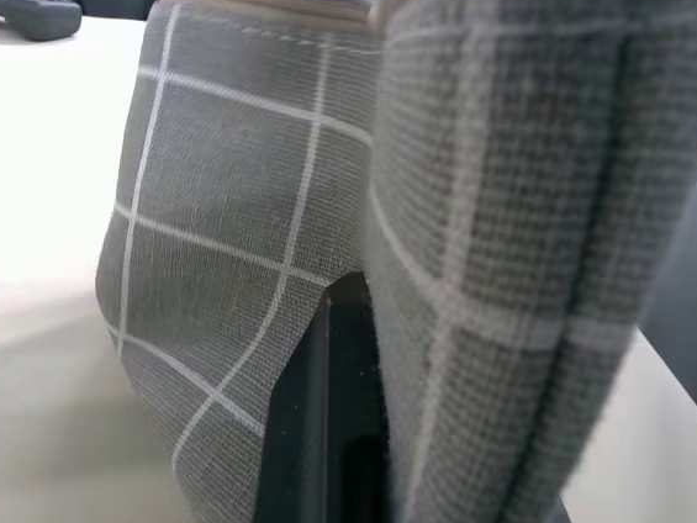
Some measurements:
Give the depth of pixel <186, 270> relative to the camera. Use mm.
~108 millimeters.
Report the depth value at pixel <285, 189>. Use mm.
~97 millimeters.
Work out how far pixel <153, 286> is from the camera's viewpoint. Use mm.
~113 millimeters.
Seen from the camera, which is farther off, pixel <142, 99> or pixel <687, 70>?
Pixel <142, 99>.
